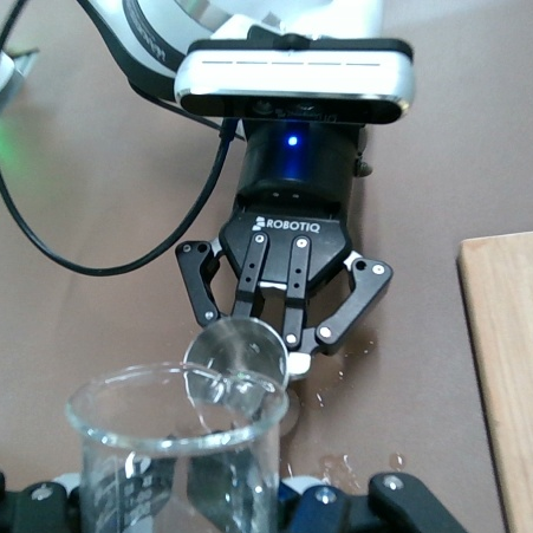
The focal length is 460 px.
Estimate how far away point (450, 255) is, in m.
0.336
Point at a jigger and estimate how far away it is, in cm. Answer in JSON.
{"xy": [238, 353], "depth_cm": 21.0}
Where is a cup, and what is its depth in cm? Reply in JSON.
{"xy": [166, 468], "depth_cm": 10.1}
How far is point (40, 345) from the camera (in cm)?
43.6
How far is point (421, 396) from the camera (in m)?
0.296
